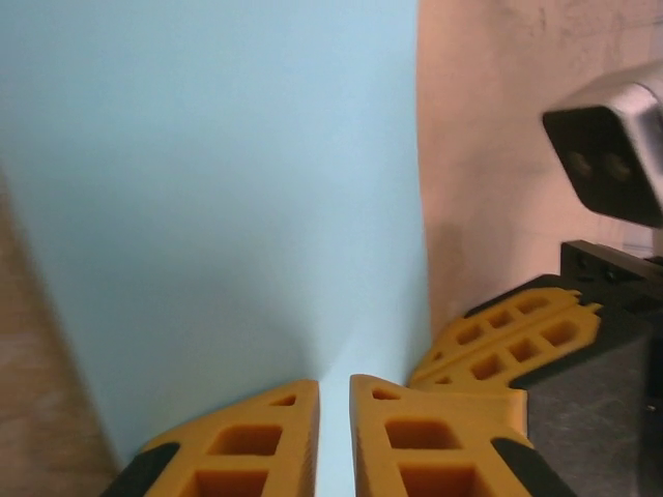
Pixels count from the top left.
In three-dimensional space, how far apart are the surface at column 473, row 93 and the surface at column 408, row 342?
89 mm
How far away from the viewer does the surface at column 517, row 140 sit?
180 mm
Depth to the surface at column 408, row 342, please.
134 mm
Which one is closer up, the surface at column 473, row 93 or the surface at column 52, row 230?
The surface at column 52, row 230
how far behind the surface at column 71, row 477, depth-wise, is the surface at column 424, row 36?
51 mm
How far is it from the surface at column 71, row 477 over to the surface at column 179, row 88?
63 mm
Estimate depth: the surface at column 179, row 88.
64 mm
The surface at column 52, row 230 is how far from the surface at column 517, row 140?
182 mm
